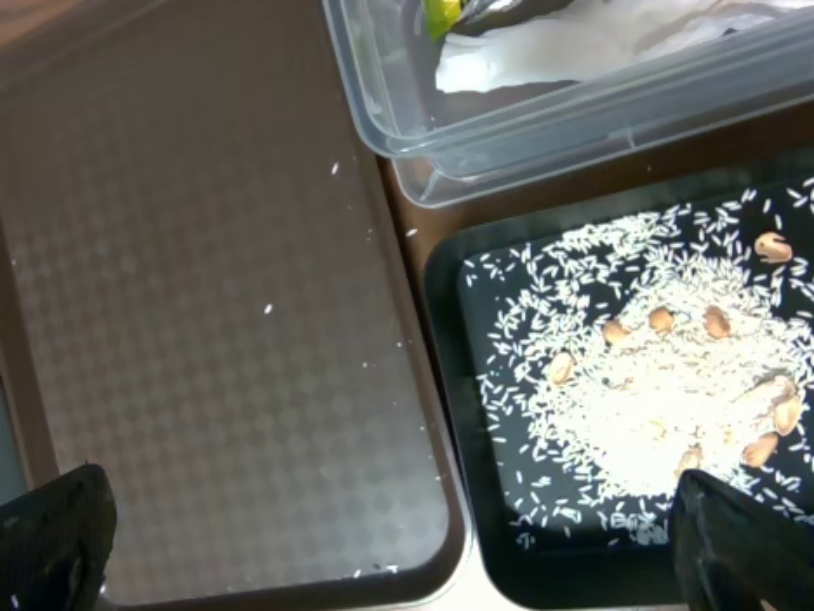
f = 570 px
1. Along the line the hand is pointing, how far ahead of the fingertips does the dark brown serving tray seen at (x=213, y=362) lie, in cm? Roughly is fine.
24 centimetres
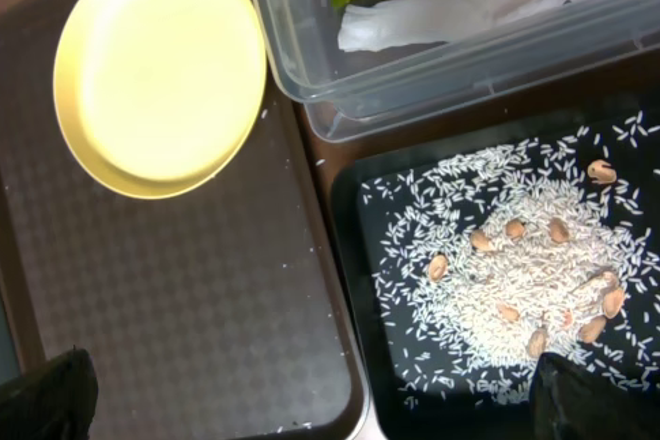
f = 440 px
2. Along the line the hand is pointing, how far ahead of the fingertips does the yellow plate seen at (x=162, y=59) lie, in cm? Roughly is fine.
30 centimetres
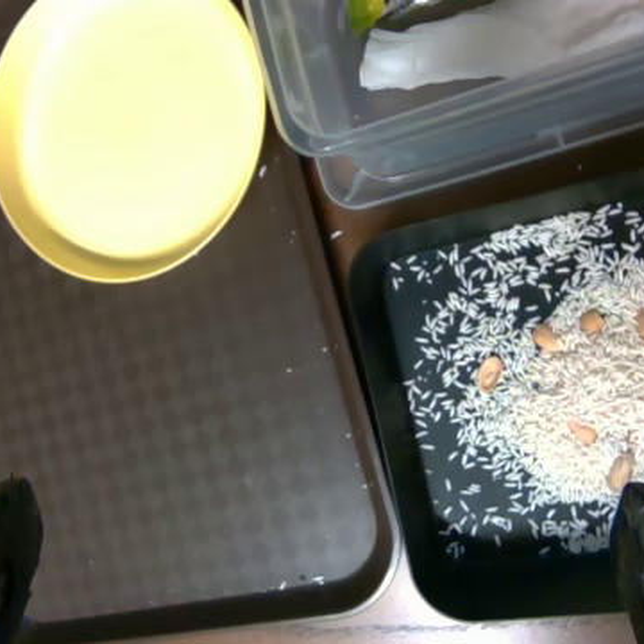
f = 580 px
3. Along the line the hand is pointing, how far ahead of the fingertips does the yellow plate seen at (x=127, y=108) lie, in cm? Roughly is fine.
30 centimetres
